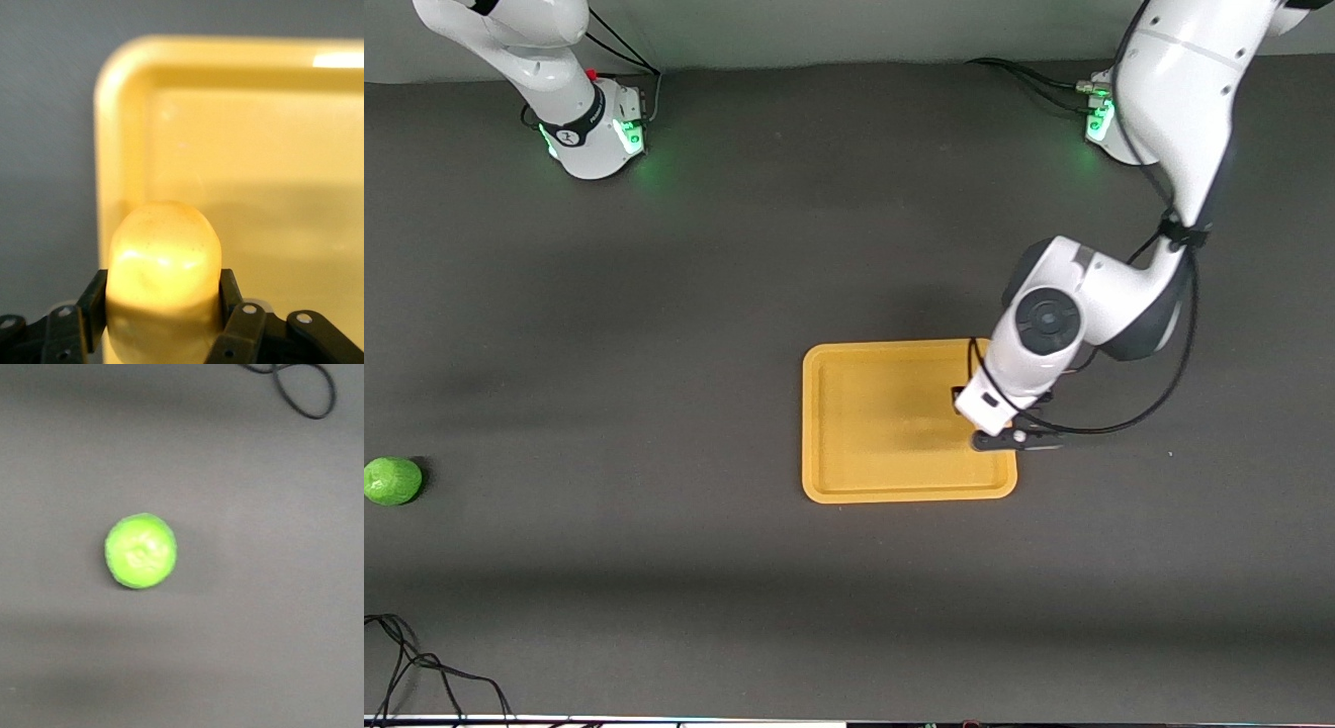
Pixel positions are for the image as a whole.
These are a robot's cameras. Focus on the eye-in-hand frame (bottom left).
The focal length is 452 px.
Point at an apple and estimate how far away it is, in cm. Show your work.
Location: (141, 550)
Endpoints: (124, 518), (158, 584)
Size in pixels = √((158 − 124)² + (584 − 518)²) = 74 px
Physical size ≈ 7.1 cm
Distance from the camera = focal length × physical size ÷ size in pixels = 452 × 7.1 ÷ 74 = 43.4 cm
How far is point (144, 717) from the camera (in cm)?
51.9
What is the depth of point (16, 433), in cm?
46.5
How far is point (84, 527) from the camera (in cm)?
48.2
